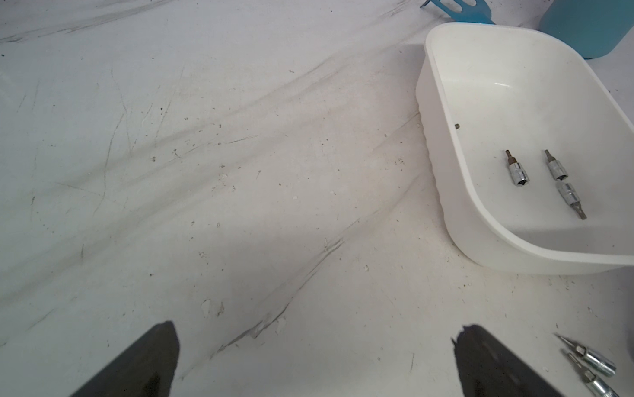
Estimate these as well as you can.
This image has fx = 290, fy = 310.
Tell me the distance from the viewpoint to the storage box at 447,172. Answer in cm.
24.0cm
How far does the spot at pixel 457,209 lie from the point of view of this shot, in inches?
8.9in
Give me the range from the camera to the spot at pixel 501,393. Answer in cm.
8.1cm
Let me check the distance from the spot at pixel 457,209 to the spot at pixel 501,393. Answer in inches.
6.4in
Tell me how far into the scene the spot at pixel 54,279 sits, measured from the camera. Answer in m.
0.223m
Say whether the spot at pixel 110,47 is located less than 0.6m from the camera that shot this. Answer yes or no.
Yes
